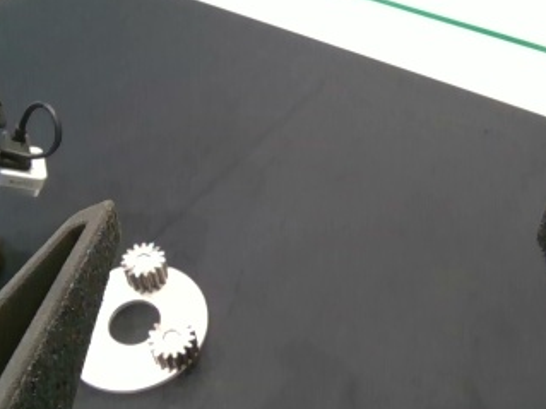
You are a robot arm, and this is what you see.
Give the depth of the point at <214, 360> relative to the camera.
19.7 inches
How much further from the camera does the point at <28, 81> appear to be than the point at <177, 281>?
9.9 inches
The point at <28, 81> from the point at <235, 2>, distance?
14.1 inches
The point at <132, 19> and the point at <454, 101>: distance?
20.6 inches
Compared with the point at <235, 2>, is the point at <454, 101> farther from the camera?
no
